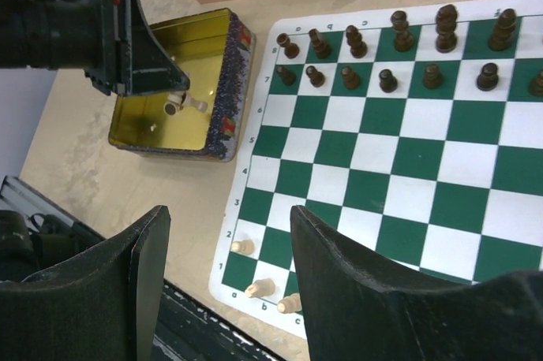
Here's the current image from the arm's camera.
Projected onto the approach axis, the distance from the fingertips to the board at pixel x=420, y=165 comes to 11.2 centimetres.
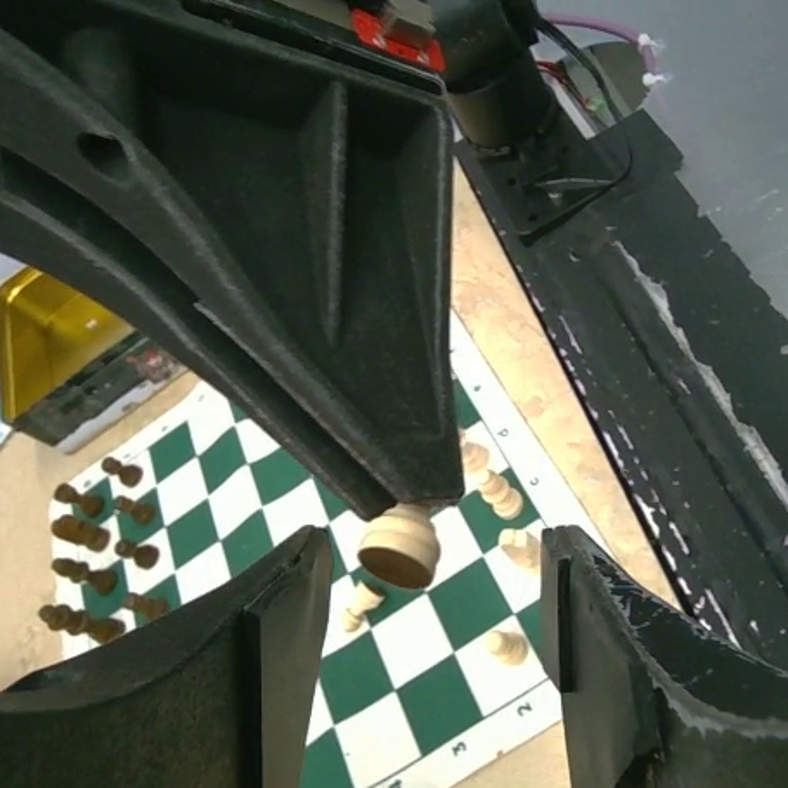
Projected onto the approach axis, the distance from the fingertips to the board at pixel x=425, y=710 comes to 6.2 centimetres.
